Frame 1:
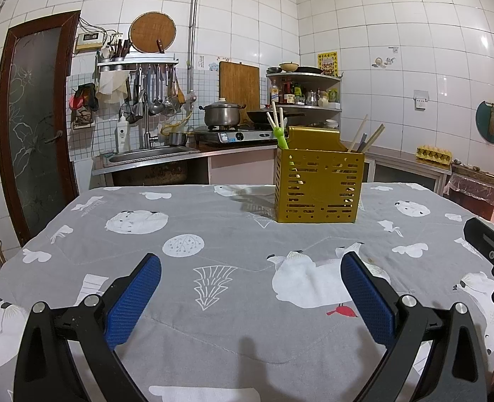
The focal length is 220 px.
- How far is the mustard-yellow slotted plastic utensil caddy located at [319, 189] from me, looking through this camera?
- 36.2 centimeters
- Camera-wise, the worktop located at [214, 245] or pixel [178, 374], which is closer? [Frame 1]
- Pixel [178, 374]
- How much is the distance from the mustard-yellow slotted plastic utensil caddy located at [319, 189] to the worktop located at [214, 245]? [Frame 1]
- 19.6 centimeters
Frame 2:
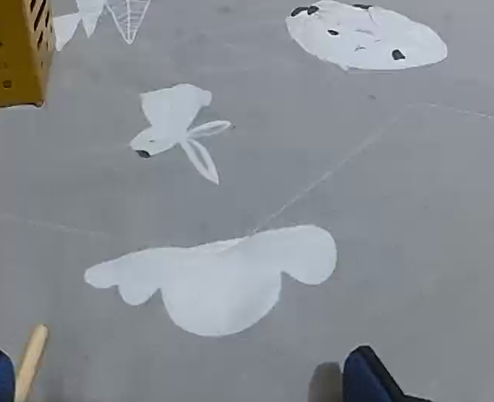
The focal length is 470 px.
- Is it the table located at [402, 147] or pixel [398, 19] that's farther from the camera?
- Pixel [398, 19]
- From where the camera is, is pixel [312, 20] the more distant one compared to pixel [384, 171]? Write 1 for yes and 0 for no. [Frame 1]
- 1
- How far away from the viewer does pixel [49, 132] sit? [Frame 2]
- 18.7 centimeters
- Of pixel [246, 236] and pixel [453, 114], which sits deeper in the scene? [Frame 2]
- Pixel [453, 114]
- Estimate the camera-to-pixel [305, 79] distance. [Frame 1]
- 185.8 centimeters
